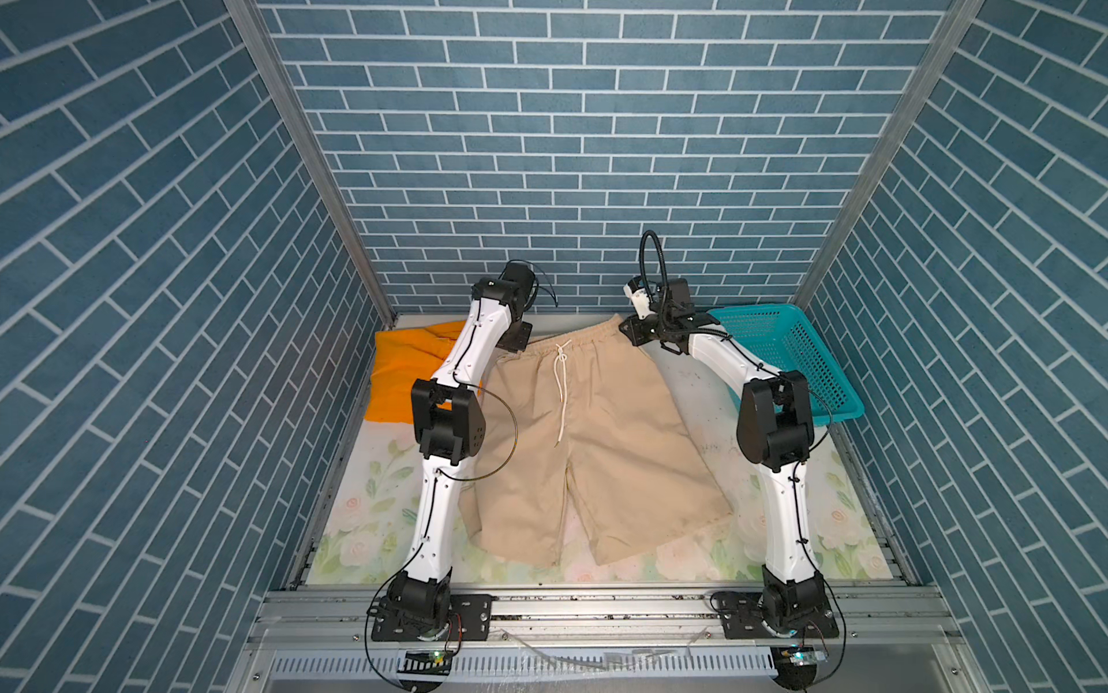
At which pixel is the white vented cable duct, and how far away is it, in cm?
(485, 664), 71.2 cm
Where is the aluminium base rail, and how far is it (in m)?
(541, 640), 0.738 m
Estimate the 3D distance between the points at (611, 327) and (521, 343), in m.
0.244
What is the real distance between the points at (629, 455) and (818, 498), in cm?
40.6
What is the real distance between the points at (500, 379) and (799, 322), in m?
0.790
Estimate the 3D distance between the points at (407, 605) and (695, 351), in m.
0.628
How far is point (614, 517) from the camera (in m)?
0.865
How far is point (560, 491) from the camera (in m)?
0.883
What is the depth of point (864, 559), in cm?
82.1
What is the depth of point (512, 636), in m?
0.739
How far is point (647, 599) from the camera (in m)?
0.785
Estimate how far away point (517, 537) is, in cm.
81.2
